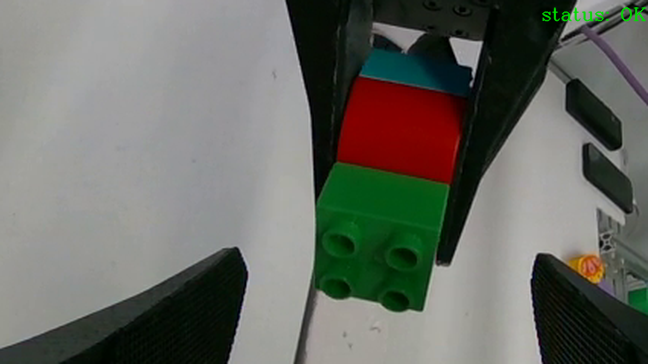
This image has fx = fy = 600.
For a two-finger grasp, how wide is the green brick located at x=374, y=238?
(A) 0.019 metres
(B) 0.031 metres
B
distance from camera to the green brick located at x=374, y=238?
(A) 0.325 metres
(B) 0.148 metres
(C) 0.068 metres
B
